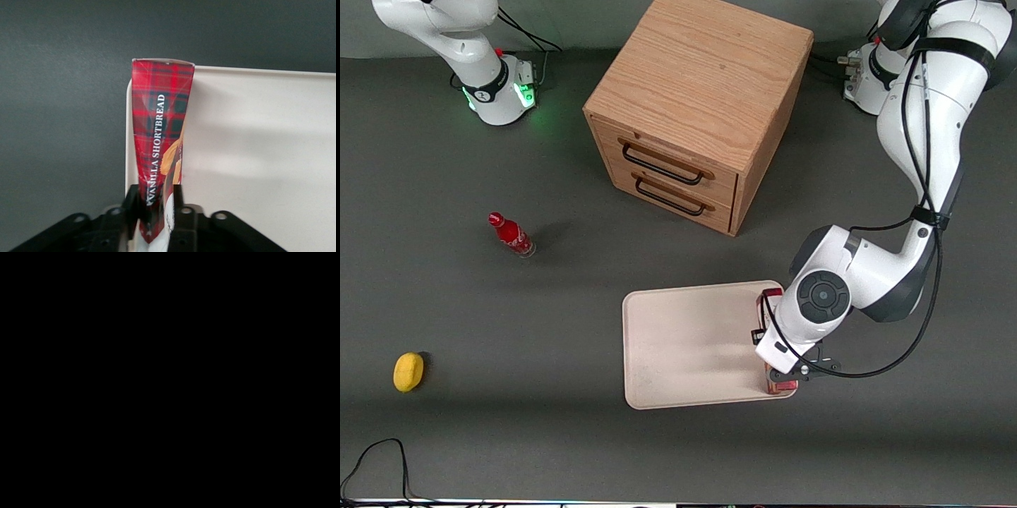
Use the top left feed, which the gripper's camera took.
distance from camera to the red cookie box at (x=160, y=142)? About 13.0 centimetres.
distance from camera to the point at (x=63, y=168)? About 24.5 centimetres.
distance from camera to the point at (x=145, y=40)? About 22.4 centimetres.
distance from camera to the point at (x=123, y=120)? About 23.7 centimetres.
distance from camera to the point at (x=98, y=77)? About 23.0 centimetres.
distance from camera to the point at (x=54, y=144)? About 24.1 centimetres.
